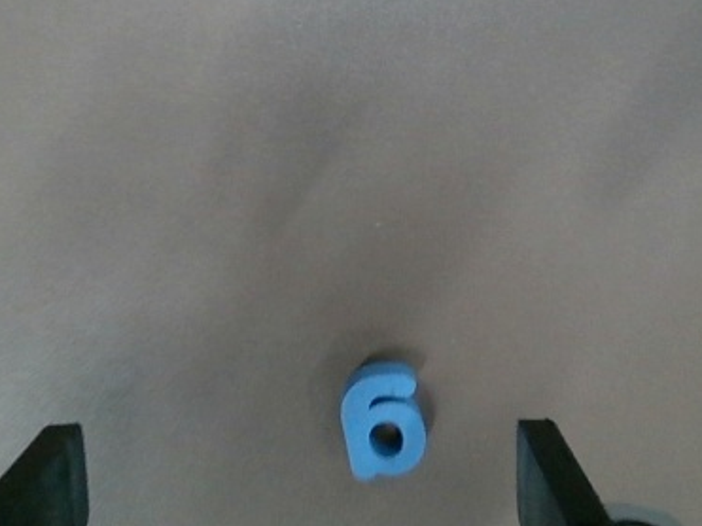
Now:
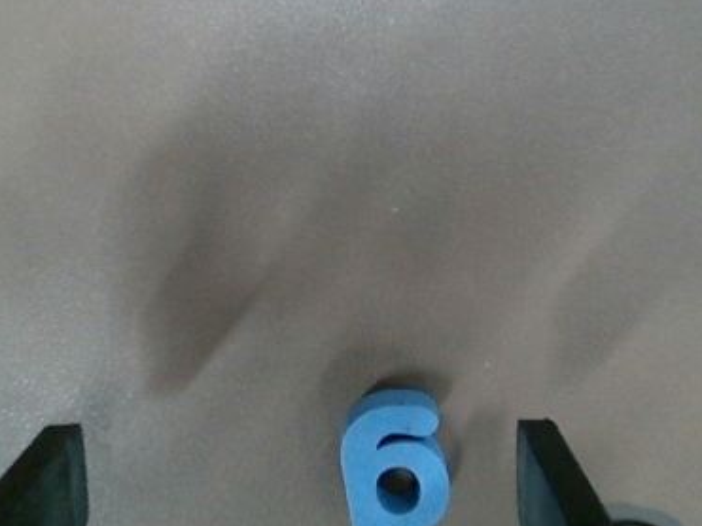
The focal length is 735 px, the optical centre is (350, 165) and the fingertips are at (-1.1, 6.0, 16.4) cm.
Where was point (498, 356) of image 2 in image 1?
[462, 335]
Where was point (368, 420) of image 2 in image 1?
[361, 387]
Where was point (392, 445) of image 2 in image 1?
[380, 405]
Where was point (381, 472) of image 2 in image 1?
[372, 426]
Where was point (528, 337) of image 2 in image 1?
[485, 320]
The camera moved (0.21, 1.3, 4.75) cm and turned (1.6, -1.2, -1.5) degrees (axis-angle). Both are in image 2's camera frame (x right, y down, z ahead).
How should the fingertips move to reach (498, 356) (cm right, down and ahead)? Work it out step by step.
Same point in image 1: (462, 335)
Lens distortion: small
Corrected for the turn = (462, 335) rotated by (-1.6, 1.2, 1.5) degrees = (474, 360)
Shift in x = 474 - 498 = -24 px
Pixels from centre = 474 - 350 = 124 px
Depth = (focal length · move right - pixels from centre · move ahead) / shift = (735 · 0.21 - 124 · 4.75) / (-24) = (154.35 - 589) / (-24) = -434.65 / (-24) = 18.1 cm
Right of the camera = (x - centre x) · depth / focal length = (498 - 350) · 18.1 / 735 = 3.6 cm
Down from the camera = (y - centre y) · depth / focal length = (356 - 165) · 18.1 / 735 = 4.7 cm
From the fingertips = (right, down, depth) - fingertips = (3.6, 4.7, 18.1) - (-1.1, 6.0, 16.4) = (4.7, -1.3, 1.7) cm
Between the fingers? no
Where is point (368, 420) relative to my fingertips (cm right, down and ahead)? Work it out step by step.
Same point in image 1: (361, 387)
Lens distortion: small, but the point shifts too little to triangulate reliably
Depth by eye ≈ 16.6 cm
Right of the camera = (x - centre x) · depth / focal length = (368 - 350) · 16.6 / 735 = 0.4 cm
Down from the camera = (y - centre y) · depth / focal length = (420 - 165) · 16.6 / 735 = 5.8 cm
From the fingertips = (right, down, depth) - fingertips = (0.4, 5.8, 16.6) - (-1.1, 6.0, 16.4) = (1.5, -0.2, 0.2) cm
Between the fingers? yes
